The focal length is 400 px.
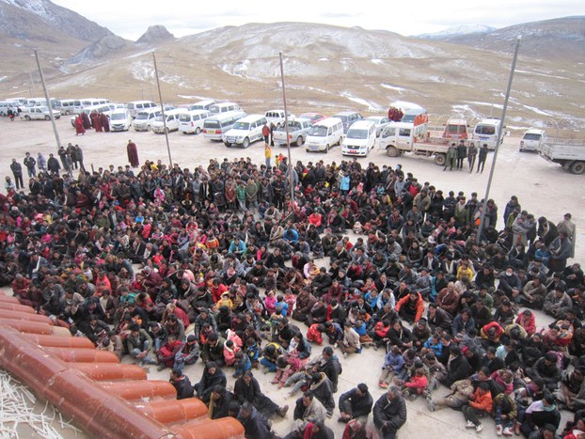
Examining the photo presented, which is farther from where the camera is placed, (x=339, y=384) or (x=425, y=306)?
(x=425, y=306)

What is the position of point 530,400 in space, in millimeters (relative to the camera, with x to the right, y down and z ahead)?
(3655, 2783, 6125)

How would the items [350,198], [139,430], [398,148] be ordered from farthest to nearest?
[398,148]
[350,198]
[139,430]

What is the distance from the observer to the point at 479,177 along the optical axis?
18953mm

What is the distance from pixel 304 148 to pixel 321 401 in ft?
64.9

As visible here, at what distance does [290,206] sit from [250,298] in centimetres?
604

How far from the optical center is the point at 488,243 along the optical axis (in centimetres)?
1092

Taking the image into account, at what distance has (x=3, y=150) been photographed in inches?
1017

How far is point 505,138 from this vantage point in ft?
87.9

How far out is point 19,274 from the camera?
367 inches

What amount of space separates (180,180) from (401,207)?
27.3ft

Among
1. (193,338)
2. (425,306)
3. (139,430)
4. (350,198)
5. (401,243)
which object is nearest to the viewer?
(139,430)

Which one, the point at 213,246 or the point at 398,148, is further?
the point at 398,148

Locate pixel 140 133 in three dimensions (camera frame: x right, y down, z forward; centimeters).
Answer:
(-1173, -668, 3086)

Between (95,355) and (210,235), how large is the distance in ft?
26.0

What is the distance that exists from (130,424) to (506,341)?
7.04 metres

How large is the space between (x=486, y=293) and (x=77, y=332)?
8.37 m

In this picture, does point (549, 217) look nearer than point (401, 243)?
No

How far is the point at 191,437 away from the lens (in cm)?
271

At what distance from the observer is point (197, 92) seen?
5766cm

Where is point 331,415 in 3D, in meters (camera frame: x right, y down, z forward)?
(0.62, 3.10, 6.30)

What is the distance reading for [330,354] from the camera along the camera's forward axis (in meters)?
6.57

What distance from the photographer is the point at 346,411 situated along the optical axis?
6.12m
